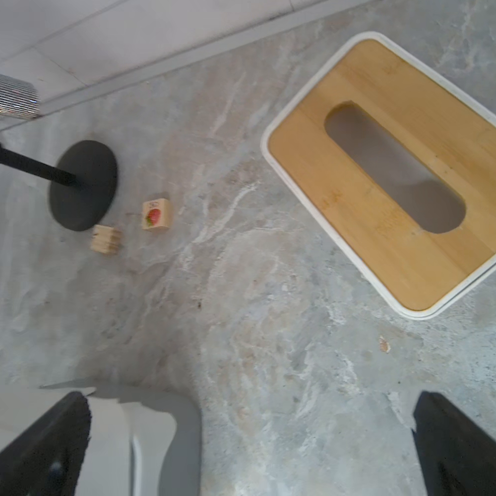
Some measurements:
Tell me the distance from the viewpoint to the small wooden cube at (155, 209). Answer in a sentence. That's 15.0 in.
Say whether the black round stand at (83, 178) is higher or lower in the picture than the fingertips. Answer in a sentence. In the picture, the black round stand at (83, 178) appears higher than the fingertips.
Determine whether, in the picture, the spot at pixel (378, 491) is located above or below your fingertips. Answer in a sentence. The spot at pixel (378, 491) appears below the fingertips in the picture.
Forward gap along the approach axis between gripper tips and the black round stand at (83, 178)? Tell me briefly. 13.9 in from the fingertips.
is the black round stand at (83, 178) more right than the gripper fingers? No.
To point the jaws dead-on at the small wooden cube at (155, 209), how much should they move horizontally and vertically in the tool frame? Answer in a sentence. It's 4.4 in to the left and 3.0 in down in the gripper's frame.
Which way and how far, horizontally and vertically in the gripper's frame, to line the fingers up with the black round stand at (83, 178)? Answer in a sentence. The in-plane displacement from the gripper axis to the black round stand at (83, 178) amounts to 9.0 in to the left and 2.7 in down.
